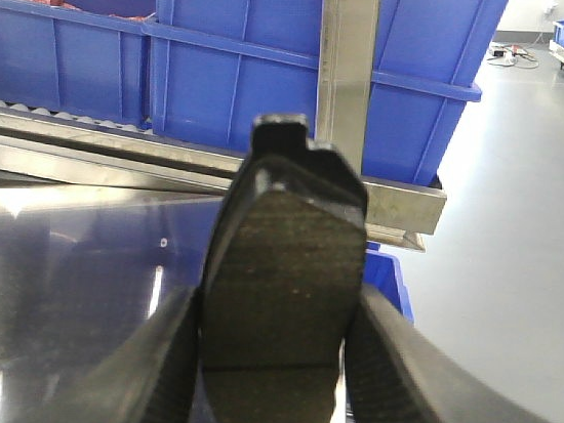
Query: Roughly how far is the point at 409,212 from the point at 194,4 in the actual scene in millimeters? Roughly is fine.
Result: 421
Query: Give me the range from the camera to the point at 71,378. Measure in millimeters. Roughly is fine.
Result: 436
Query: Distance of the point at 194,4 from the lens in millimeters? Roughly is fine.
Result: 672
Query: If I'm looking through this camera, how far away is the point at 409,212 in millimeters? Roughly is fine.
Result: 757
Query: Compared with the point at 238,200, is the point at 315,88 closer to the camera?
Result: No
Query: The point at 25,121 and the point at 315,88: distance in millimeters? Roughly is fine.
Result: 420
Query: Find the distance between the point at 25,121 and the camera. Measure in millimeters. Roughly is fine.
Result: 732
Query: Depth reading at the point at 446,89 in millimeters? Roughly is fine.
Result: 691
